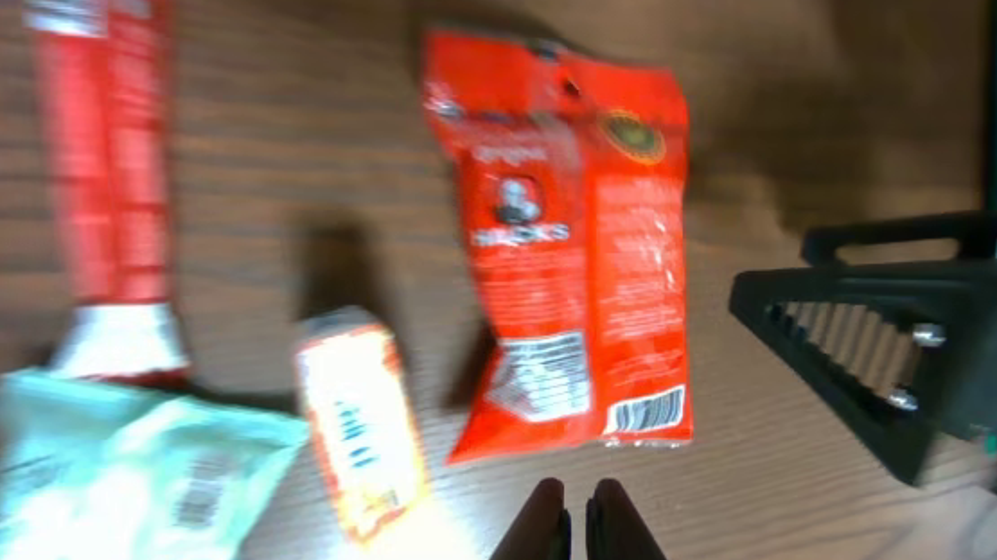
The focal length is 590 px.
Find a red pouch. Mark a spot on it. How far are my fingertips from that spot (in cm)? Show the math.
Where the fingertips would meet: at (565, 510), depth ≈ 9.5 cm
Red pouch: at (561, 124), depth ≈ 21.4 cm
Ahead = object depth - fingertip depth = 21.4 - 9.5 = 11.9 cm
Right of the fingertips ≈ -0.3 cm
Down from the fingertips ≈ -9.9 cm
Distance = √(ahead² + right² + down²) = √(11.9² + (-0.3)² + (-9.9)²) = 15.5 cm
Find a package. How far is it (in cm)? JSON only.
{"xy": [142, 471], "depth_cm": 18.4}
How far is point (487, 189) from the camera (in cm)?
19.7
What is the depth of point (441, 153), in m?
0.23
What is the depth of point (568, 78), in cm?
22.3
